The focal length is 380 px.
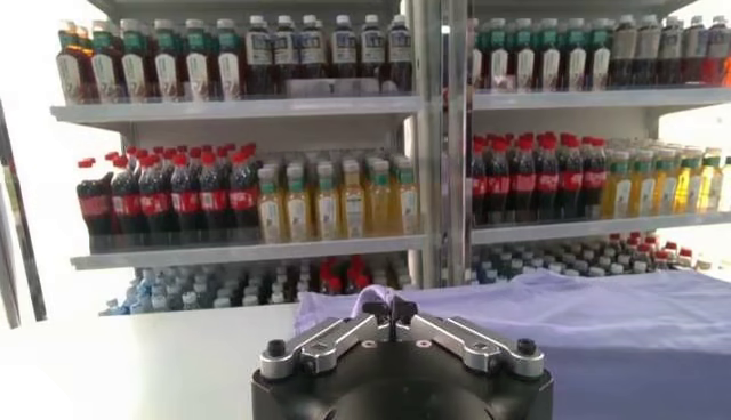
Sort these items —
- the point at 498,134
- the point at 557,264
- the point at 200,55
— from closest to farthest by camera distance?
the point at 200,55
the point at 557,264
the point at 498,134

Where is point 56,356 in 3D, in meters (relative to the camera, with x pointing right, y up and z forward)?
(-0.304, -0.139, 0.362)

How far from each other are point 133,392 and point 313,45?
845 mm

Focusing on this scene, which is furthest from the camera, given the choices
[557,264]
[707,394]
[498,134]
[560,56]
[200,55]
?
[498,134]

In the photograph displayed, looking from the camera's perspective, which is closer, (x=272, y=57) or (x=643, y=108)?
(x=272, y=57)

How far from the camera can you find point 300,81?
936 millimetres

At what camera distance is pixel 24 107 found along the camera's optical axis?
4.753ft

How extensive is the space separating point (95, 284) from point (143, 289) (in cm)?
23.5

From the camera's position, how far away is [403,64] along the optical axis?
0.983 metres

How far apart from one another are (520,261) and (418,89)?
59.7 cm

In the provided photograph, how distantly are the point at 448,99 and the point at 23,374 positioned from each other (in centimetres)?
83.0

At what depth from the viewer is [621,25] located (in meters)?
1.032

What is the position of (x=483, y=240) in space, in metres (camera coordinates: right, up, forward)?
(0.311, -0.072, 1.016)

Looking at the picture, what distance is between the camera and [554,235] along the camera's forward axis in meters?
1.043

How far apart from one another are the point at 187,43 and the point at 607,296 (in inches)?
39.61

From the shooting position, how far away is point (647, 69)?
106.2 centimetres

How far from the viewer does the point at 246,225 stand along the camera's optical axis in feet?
3.213

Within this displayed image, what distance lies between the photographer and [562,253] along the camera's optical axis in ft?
4.171

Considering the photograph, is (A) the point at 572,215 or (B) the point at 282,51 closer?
(B) the point at 282,51

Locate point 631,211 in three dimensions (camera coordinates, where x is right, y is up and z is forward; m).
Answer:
(0.777, 0.006, 1.101)

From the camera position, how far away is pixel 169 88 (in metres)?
0.920

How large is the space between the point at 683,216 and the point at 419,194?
786 mm

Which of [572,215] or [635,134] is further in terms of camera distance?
[635,134]
